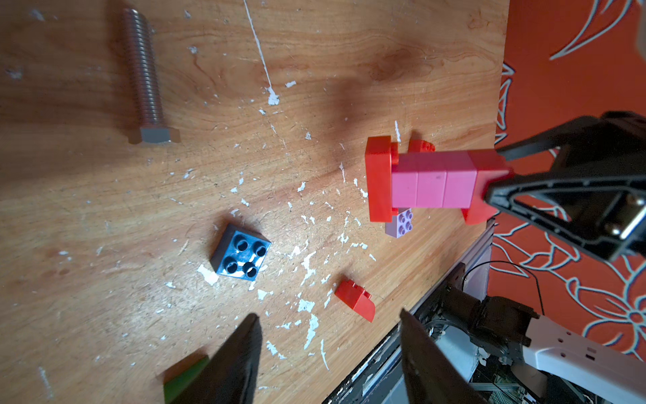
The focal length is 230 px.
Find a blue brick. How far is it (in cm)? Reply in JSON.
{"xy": [243, 247], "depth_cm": 16.7}
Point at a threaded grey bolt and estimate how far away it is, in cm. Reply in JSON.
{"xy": [155, 131], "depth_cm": 12.4}
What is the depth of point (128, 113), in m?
0.131
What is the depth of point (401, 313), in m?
0.100
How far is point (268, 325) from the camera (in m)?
0.219
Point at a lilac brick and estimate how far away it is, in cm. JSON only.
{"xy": [400, 226], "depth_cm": 30.1}
